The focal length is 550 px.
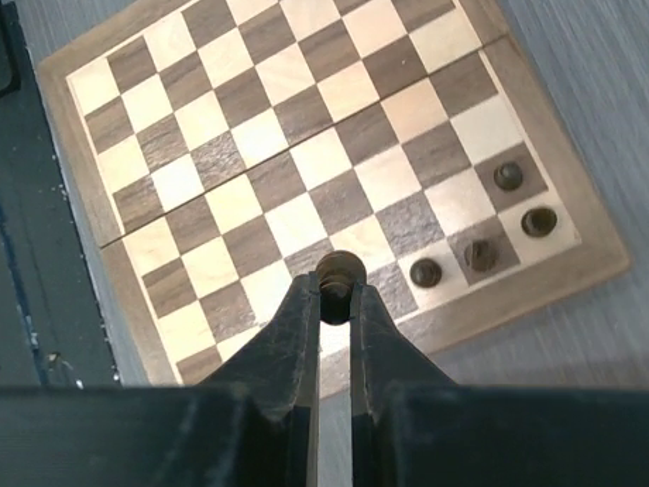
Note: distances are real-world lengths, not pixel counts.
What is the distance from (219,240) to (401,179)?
117mm

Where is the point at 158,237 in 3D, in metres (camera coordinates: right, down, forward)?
(-0.105, -0.004, 0.354)

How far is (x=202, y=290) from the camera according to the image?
0.345 metres

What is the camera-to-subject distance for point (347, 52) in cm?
32.4

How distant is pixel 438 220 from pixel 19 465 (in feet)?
0.941

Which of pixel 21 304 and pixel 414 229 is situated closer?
pixel 414 229

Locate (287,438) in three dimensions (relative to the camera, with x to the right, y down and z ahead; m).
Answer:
(-0.004, 0.023, 0.066)

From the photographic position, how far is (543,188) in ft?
0.956

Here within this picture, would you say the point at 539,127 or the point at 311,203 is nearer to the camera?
the point at 539,127

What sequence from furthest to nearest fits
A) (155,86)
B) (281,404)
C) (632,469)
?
(155,86) > (281,404) > (632,469)

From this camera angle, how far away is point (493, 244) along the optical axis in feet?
0.978

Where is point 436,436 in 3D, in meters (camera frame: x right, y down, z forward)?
(0.008, 0.014, 0.039)

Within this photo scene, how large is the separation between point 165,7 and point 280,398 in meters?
0.351

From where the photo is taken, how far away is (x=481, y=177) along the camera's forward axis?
0.301 metres

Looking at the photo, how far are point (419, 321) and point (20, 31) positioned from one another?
368mm

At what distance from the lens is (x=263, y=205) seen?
0.335 m

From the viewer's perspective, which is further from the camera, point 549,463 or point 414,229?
point 414,229

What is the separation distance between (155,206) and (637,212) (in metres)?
0.288

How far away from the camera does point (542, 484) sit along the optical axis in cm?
3.1

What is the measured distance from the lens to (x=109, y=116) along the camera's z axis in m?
0.369

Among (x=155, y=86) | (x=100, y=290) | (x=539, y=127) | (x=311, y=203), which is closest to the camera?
(x=539, y=127)

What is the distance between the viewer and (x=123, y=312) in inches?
14.17

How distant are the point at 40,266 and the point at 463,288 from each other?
0.302m
